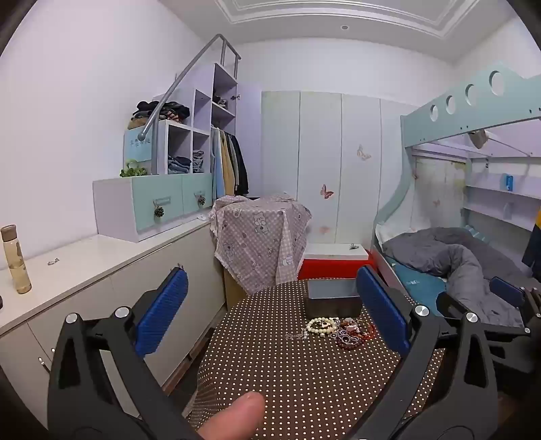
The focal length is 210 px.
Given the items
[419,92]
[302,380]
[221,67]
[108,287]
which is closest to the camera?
[302,380]

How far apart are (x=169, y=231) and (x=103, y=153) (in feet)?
1.997

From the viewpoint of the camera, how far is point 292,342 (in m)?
0.385

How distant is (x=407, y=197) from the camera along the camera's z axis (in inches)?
67.54

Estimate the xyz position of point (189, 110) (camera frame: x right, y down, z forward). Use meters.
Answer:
(-0.500, -0.603, 1.108)

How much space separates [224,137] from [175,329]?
1.330 meters

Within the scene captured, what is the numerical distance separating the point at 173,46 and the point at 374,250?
2542 millimetres

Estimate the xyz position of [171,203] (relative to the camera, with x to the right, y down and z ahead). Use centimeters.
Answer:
(-52.3, -3.1, 100.6)

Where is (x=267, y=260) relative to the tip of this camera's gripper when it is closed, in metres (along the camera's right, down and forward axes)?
(-0.025, 0.280, 1.144)

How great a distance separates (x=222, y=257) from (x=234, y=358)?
1027mm

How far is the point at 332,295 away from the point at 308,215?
1.305 m

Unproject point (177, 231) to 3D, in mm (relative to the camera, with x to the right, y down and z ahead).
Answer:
(-482, 110, 999)

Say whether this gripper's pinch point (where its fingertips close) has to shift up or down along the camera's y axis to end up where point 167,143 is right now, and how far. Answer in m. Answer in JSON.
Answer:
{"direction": "up", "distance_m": 0.378}

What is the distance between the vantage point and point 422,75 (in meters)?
1.458

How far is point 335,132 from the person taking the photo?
5.807 ft

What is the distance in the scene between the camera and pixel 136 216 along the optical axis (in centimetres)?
77.2

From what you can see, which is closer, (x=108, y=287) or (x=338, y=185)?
(x=108, y=287)

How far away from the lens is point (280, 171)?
1922mm

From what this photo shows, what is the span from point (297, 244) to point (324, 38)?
2.103 meters

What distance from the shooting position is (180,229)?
3.370 ft

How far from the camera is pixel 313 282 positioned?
535 mm

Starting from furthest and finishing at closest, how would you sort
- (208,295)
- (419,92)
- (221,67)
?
(419,92), (221,67), (208,295)

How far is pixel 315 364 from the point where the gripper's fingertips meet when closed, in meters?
0.332

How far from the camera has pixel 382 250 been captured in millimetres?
1554

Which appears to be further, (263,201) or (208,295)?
(263,201)

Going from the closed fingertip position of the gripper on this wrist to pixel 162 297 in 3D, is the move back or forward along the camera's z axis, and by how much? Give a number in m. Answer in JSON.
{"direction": "back", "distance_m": 0.050}

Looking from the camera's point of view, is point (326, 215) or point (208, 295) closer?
point (208, 295)
